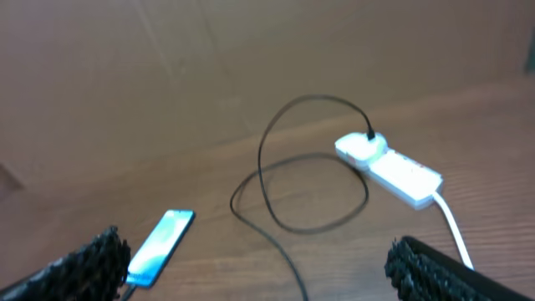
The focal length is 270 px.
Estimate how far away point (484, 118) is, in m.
0.528
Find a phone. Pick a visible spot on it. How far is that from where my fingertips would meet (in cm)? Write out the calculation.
Where the fingertips would meet: at (264, 249), depth ~ 9.5 cm
Phone: at (153, 255), depth ~ 48.4 cm
Ahead = object depth - fingertip depth = 48.4 - 9.5 = 38.9 cm
Right of the fingertips ~ -20.0 cm
Down from the fingertips ~ 15.5 cm
Distance = sqrt(ahead**2 + right**2 + down**2) = sqrt(38.9**2 + (-20.0)**2 + 15.5**2) = 46.4 cm
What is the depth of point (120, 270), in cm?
8.9
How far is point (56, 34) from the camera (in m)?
0.641
